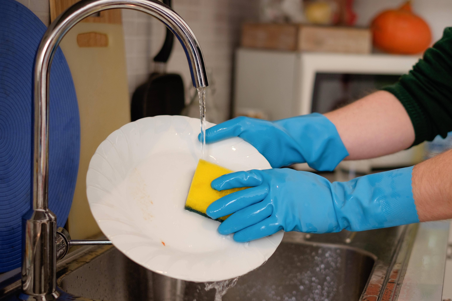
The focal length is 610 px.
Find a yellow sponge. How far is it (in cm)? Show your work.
Pixel: (205, 188)
Opposite edges: (198, 213), (214, 163)
Span in pixels = √((214 − 198)² + (213 − 163)²) = 52 px
Physical span ≈ 7.1 cm
Depth = focal length × physical span ÷ span in pixels = 610 × 7.1 ÷ 52 = 83.3 cm
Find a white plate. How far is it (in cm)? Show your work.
Pixel: (159, 198)
Opposite edges: (109, 136), (239, 274)
Span in pixels = √((239 − 109)² + (274 − 136)²) = 190 px
Physical span ≈ 25.2 cm
Depth = focal length × physical span ÷ span in pixels = 610 × 25.2 ÷ 190 = 80.9 cm
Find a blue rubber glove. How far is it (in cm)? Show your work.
Pixel: (311, 202)
Opposite edges: (208, 208), (412, 199)
Span in pixels = √((412 − 208)² + (208 − 199)²) = 204 px
Physical span ≈ 27.4 cm
Depth = focal length × physical span ÷ span in pixels = 610 × 27.4 ÷ 204 = 81.9 cm
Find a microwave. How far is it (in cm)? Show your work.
Pixel: (315, 88)
Opposite edges: (234, 72), (422, 146)
Span in pixels = √((422 − 234)² + (146 − 72)²) = 202 px
Physical span ≈ 50.3 cm
Depth = focal length × physical span ÷ span in pixels = 610 × 50.3 ÷ 202 = 151.9 cm
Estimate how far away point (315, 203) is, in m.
0.823
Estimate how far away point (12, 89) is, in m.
0.816
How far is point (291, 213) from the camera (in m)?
0.810
